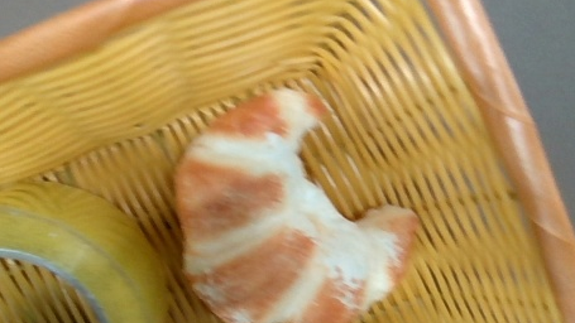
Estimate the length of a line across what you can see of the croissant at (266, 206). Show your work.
Actual span ≈ 9.2 cm
Edges: (204, 131), (357, 316)
Span in pixels = √((357 - 204)² + (316 - 131)²) = 240 px
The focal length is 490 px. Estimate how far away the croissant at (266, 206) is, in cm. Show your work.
Distance = focal length · actual span / span in pixels = 490 · 9.2 / 240 = 18.8 cm
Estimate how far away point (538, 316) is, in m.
0.184
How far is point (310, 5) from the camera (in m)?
0.171
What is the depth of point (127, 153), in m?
0.217
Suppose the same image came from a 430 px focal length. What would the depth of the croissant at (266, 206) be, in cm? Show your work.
Distance = focal length · actual span / span in pixels = 430 · 9.2 / 240 = 16.5 cm
